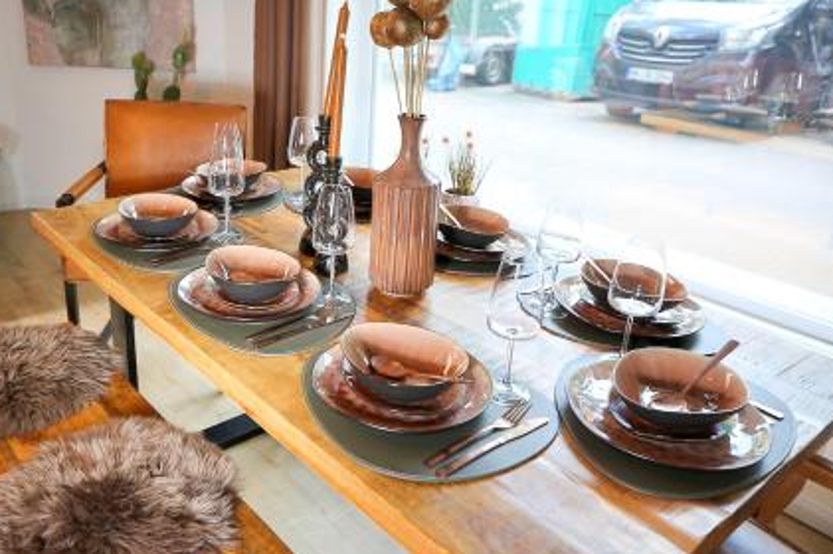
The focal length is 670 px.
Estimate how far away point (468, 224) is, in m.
1.594
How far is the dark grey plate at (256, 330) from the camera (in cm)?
116.3
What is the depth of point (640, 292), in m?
1.198
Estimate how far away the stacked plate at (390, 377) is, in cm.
100.1
